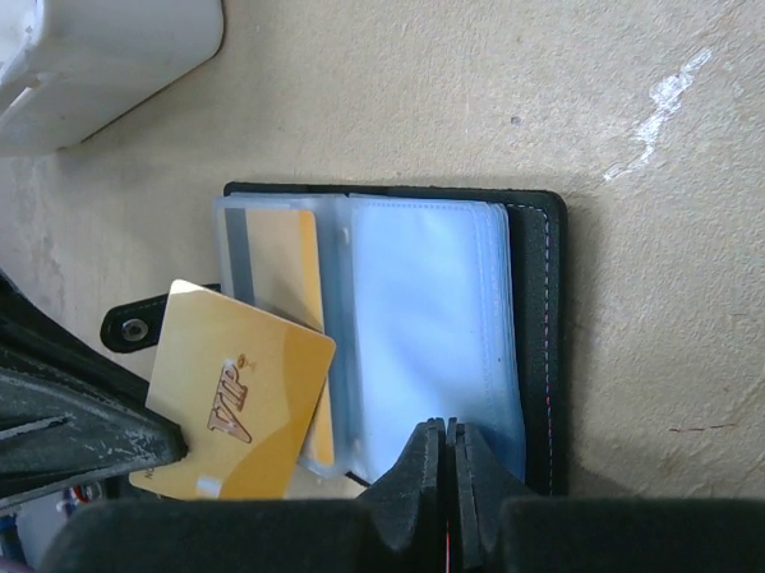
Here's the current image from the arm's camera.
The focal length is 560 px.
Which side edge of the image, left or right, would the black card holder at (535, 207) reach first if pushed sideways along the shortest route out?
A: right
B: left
A
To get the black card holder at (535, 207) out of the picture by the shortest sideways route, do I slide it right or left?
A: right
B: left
A
